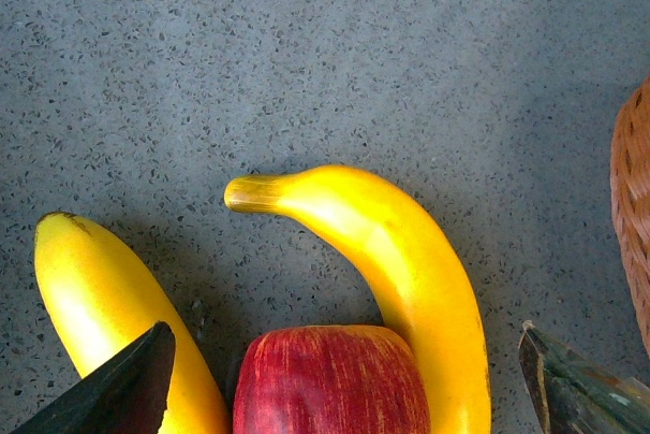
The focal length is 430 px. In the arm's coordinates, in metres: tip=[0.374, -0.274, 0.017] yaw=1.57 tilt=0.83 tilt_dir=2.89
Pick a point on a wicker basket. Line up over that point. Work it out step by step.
Wicker basket: at (630, 173)
Going straight down, the gripper lands at: (301, 345)
Offset right in the image ≈ 0.187 m
Offset up in the image ≈ 0.096 m
Image right, in the arm's axes = (cos(yaw), sin(yaw)) = (cos(1.57), sin(1.57)) = (0.001, 1.000)
Image up, in the arm's axes = (-sin(yaw), cos(yaw)) = (-1.000, 0.001)
Move = offset right × image right + offset up × image up = 0.187 × (0.001, 1.000) + 0.096 × (-1.000, 0.001) = (-0.096, 0.187) m
Goal = tip + move = (0.374, -0.274) + (-0.096, 0.187) = (0.278, -0.087) m
Distance to move = √((-0.096)² + 0.187²) = 0.210 m
Lined up before moving (within 0.02 m)? 0.210 ≥ 0.02, so no
